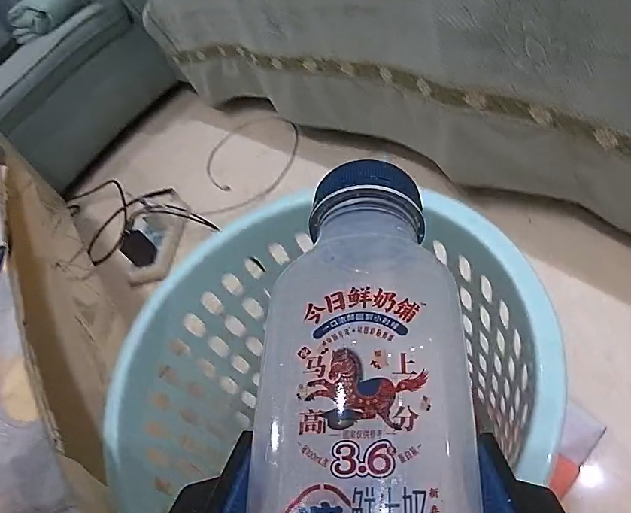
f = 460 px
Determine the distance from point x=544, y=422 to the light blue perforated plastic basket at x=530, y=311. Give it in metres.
About 0.056 meters.
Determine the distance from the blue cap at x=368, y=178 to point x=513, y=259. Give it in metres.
About 0.112 meters.
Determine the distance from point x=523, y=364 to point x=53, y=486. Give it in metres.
About 0.249 meters.
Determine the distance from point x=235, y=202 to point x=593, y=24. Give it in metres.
About 0.718 meters.
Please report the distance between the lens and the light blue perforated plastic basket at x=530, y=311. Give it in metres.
It's about 0.203 meters away.
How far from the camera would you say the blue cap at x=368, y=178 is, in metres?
That's 0.155 meters.
